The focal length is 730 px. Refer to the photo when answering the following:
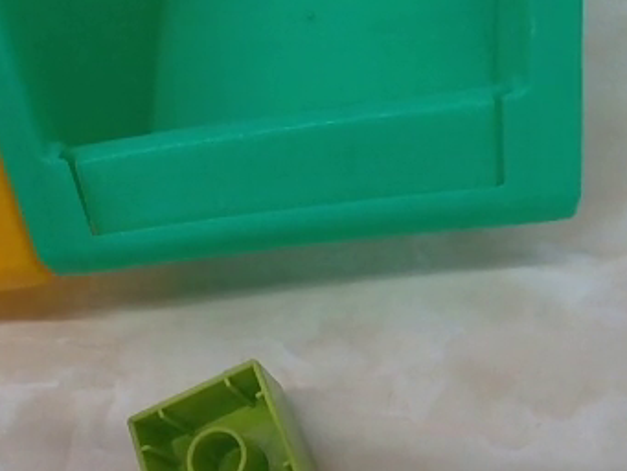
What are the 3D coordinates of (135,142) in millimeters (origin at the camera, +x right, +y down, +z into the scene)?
(-38, -20, 158)

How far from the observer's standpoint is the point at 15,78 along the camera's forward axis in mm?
152

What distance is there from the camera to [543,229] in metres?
0.178

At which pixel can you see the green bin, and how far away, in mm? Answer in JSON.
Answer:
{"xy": [282, 216], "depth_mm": 157}

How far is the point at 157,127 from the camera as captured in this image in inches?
8.55

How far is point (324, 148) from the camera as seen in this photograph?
0.499ft

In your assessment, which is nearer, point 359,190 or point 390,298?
point 359,190

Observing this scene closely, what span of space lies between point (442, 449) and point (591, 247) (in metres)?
0.060

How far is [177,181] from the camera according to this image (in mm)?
157

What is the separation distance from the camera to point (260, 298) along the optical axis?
0.613 ft

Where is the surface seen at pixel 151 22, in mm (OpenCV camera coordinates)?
(-50, -65, 228)

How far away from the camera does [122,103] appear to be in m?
0.198

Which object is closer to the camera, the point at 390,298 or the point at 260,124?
the point at 260,124

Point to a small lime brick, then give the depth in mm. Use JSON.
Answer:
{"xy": [228, 457], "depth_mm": 156}

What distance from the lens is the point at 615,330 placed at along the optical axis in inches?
6.39

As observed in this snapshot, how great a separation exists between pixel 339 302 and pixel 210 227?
4.1 centimetres

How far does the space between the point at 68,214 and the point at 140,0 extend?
0.089 m

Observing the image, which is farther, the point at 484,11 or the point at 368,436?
the point at 484,11

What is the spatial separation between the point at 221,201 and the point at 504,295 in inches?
2.76
